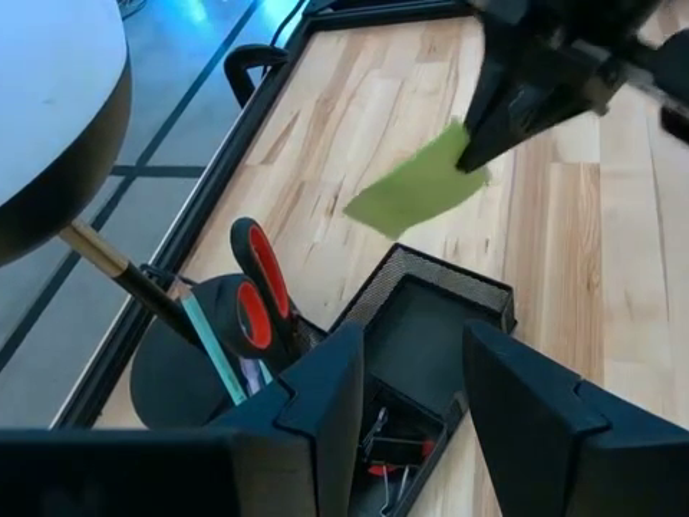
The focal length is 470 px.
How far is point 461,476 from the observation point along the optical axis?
0.302 m

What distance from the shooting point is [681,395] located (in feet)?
0.955

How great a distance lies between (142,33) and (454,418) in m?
3.547

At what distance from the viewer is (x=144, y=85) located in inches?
106.30

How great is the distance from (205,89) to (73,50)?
8.215ft

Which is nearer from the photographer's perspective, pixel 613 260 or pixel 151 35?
pixel 613 260

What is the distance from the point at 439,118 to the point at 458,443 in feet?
1.176

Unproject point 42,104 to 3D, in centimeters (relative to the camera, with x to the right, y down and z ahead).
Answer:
(-10.8, -5.5, 17.3)

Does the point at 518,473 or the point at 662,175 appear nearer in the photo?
the point at 518,473

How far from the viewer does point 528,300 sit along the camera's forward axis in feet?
1.191

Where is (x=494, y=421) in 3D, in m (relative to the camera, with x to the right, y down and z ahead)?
(0.028, 0.030, 0.083)

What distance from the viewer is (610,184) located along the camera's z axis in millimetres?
407

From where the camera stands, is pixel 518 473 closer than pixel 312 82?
Yes

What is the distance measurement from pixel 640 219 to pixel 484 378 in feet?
1.218

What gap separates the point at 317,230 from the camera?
1.557ft

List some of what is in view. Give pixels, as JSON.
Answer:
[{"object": "green pen", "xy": [216, 356]}]

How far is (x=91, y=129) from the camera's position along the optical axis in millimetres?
187

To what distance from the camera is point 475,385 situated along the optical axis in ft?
0.303
